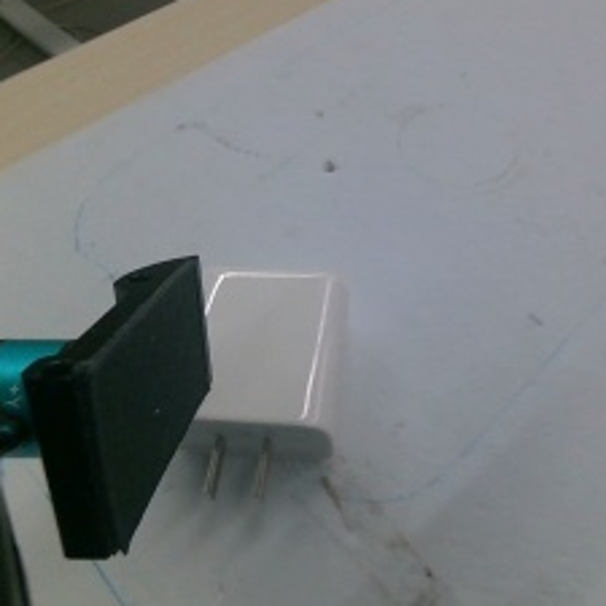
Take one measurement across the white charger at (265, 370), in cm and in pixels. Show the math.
Actual size ~ 6.1 cm
Edges: (253, 490), (275, 273)
Size in the image = sqrt((275 - 253)**2 + (490 - 273)**2) = 218 px
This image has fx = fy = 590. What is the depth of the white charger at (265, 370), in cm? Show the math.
Distance from the camera = focal length * actual size / size in the image = 590 * 6.1 / 218 = 16.5 cm
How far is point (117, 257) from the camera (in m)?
0.203
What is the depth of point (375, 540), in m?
0.151
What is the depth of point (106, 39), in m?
0.286
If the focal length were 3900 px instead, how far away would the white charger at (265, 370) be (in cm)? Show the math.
Distance from the camera = focal length * actual size / size in the image = 3900 * 6.1 / 218 = 109.1 cm
